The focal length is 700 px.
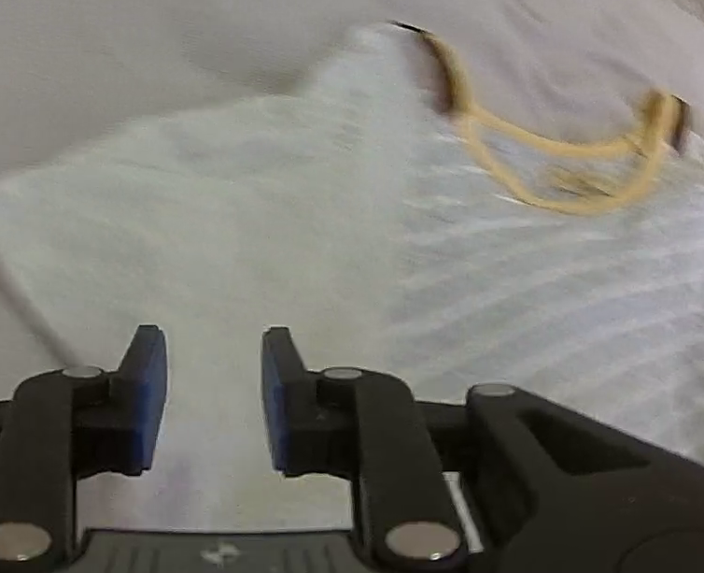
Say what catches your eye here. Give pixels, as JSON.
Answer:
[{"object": "shirt", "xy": [468, 231]}]

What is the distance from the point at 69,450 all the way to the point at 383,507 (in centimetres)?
3.9

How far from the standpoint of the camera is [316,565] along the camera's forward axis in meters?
0.065

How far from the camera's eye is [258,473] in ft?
0.653

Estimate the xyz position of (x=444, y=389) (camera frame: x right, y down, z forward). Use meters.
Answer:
(0.035, 0.039, 0.261)

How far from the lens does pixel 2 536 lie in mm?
62

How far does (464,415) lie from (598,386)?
0.728ft

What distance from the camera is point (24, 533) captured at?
63 millimetres

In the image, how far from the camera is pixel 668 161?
16.63 inches

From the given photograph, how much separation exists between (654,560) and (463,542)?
0.021 m

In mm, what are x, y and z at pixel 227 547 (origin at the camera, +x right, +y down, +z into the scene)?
(-11, 26, 66)

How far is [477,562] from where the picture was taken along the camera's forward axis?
0.068m

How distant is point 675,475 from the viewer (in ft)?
0.253

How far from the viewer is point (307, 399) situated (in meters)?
0.110
